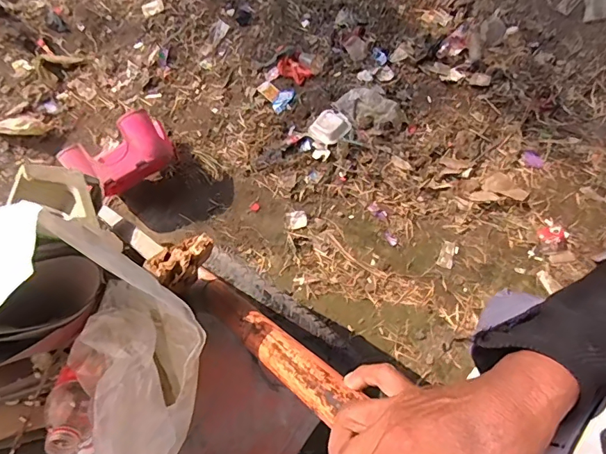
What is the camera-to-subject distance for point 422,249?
1.553 meters

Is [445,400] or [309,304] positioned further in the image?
[309,304]

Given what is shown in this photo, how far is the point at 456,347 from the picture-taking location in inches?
56.22

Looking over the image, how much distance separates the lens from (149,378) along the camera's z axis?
1.434 feet

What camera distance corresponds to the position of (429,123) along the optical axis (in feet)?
5.535

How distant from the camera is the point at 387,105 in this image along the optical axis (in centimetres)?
171.8

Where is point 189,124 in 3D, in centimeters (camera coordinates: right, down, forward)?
(-45.7, -41.4, 182.8)

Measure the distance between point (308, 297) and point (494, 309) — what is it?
2.483ft

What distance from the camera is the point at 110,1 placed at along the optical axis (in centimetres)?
205.6

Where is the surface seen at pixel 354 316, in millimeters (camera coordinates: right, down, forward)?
(171, 298, 1486)

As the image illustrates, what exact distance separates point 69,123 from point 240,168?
0.730 m

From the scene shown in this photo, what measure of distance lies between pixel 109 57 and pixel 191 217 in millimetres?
844

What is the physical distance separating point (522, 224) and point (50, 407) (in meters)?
1.469

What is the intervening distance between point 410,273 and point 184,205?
866 mm

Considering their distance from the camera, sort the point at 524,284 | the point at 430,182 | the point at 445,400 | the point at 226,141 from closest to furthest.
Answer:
the point at 445,400, the point at 524,284, the point at 430,182, the point at 226,141

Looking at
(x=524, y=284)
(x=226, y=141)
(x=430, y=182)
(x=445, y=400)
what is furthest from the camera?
(x=226, y=141)

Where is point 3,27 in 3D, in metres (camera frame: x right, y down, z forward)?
(-1.266, -0.847, 1.952)

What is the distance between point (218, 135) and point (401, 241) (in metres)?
0.829

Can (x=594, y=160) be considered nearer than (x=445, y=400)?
No

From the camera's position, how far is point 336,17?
1.874m

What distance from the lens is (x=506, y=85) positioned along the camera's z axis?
172.6cm

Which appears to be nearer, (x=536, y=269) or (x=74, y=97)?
(x=536, y=269)

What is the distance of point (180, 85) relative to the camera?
186.0 centimetres
